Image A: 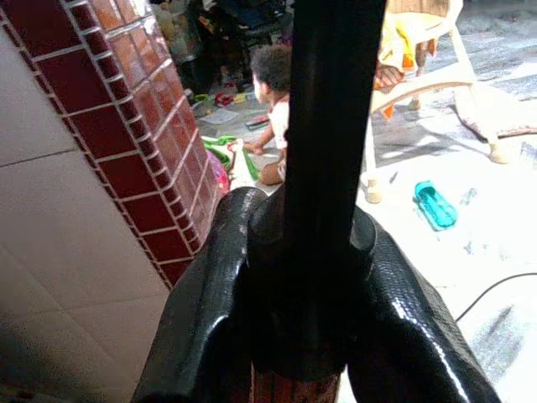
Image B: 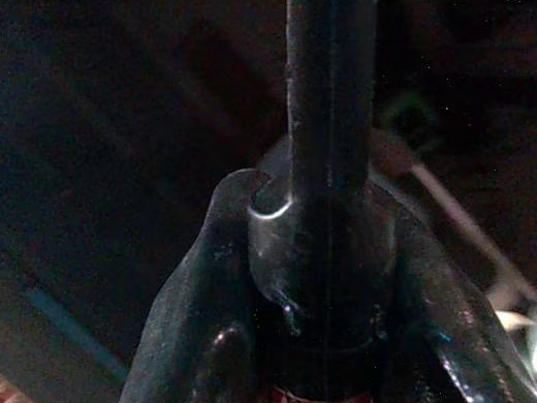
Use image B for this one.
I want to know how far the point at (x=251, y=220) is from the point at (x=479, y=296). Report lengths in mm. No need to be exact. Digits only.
36
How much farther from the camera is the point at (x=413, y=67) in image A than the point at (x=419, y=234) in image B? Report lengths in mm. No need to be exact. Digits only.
1079
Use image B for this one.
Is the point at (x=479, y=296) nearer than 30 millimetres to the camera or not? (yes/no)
no
